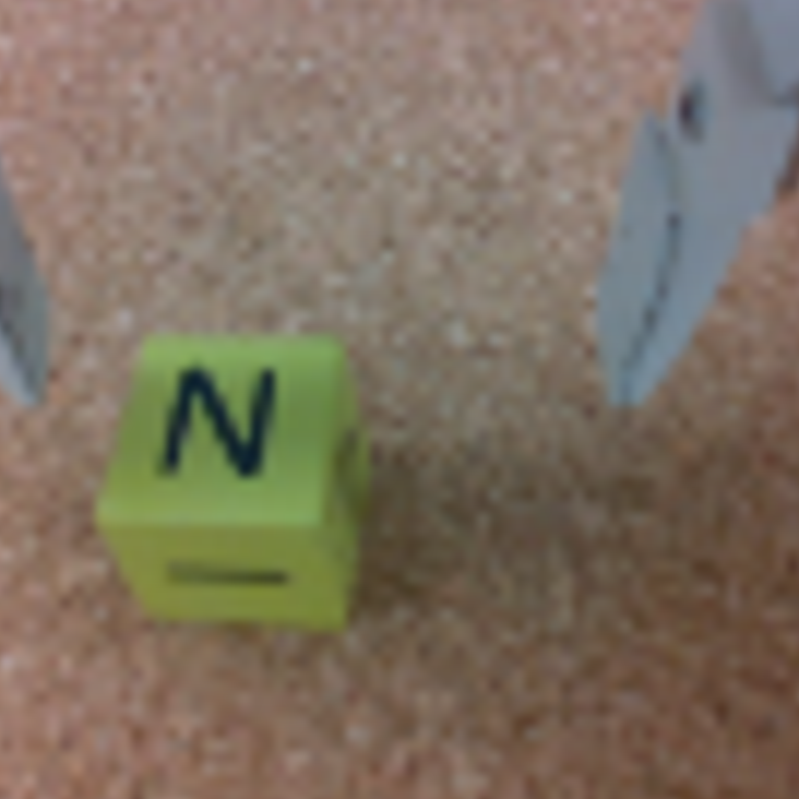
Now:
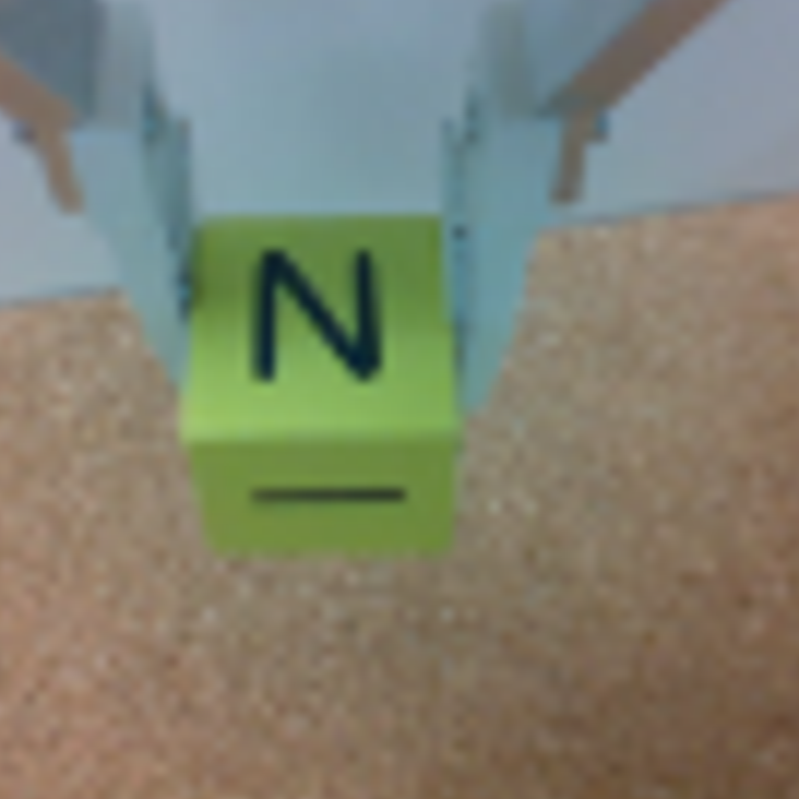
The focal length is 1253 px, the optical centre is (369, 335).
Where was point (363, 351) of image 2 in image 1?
moved
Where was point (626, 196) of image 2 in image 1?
out of view
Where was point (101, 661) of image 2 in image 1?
out of view
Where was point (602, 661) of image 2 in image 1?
[710, 407]
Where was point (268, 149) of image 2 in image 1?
out of view
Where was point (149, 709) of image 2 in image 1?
[10, 426]
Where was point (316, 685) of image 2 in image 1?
hidden
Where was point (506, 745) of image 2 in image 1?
[532, 514]
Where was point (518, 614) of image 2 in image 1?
[584, 333]
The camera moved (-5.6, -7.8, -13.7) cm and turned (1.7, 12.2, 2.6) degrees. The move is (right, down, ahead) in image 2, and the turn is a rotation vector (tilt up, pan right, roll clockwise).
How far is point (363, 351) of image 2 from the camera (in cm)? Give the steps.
In image 1: it moved, so can't triangulate
Depth ≈ 16.7 cm
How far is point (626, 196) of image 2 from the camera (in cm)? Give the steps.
In image 1: out of view, so can't triangulate
Depth ≈ 46.6 cm
